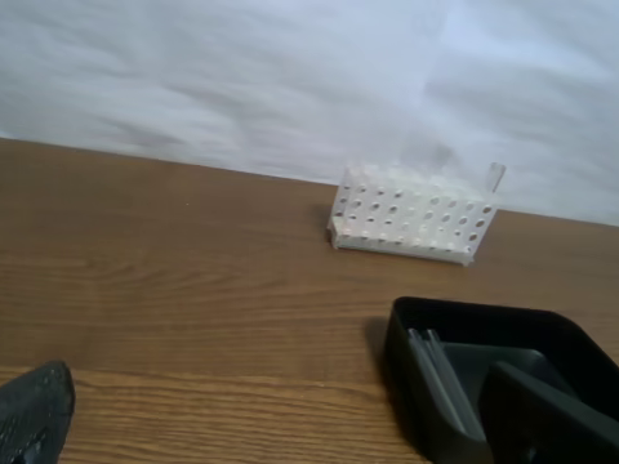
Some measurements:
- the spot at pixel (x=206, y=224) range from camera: 0.47 metres
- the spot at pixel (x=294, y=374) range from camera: 0.32 metres
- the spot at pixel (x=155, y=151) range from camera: 0.60 metres
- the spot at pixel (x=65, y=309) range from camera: 0.31 metres
